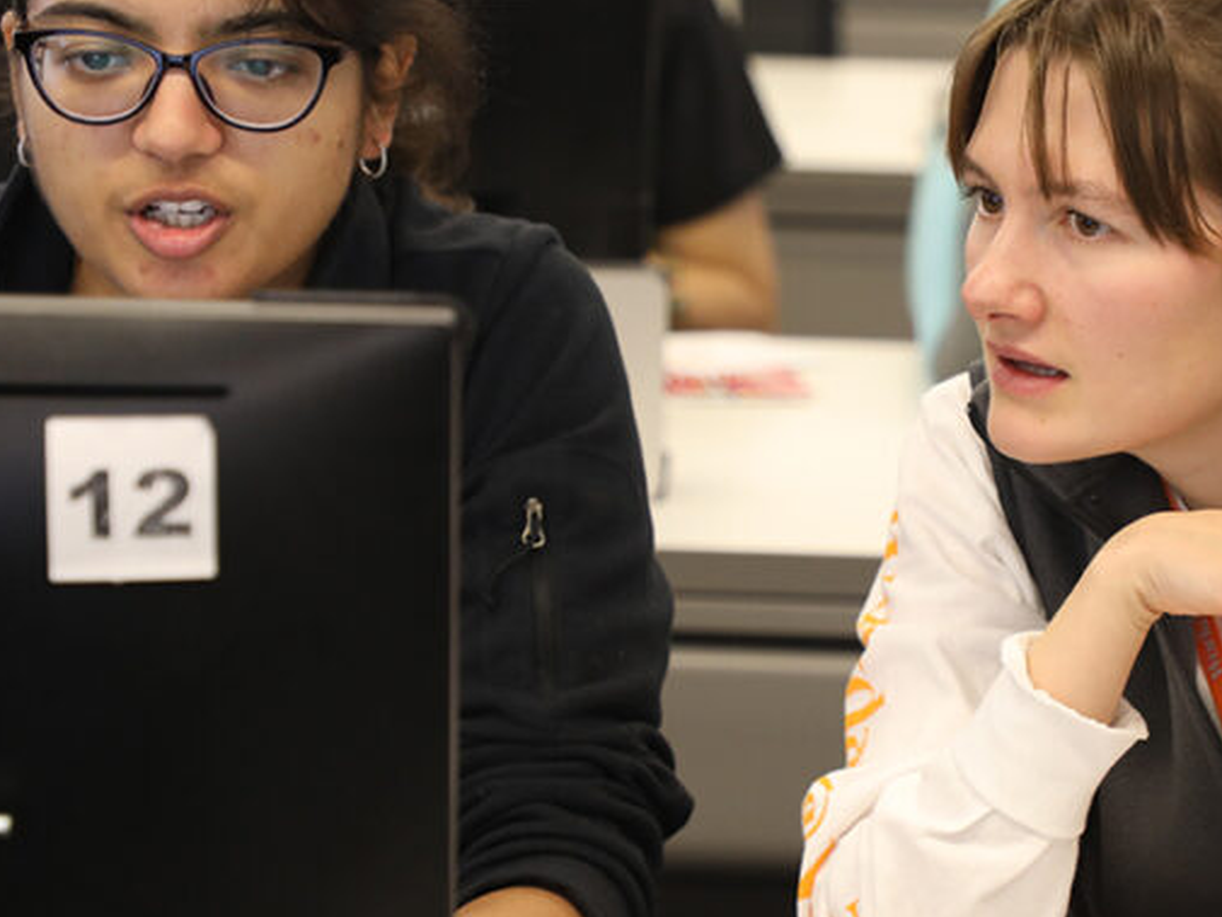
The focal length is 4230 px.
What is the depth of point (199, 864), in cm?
156.2
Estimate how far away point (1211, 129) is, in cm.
194.8
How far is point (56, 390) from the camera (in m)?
1.534
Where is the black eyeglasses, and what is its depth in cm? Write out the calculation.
Position in the image: (211, 71)
Edges: (27, 66), (325, 83)
Apparent span = √((325 − 27)² + (83 − 66)²) = 298 px
True span ≈ 14.1 cm
Distance from the camera = focal length × true span ÷ apparent span = 4230 × 14.1 ÷ 298 = 200.1 cm
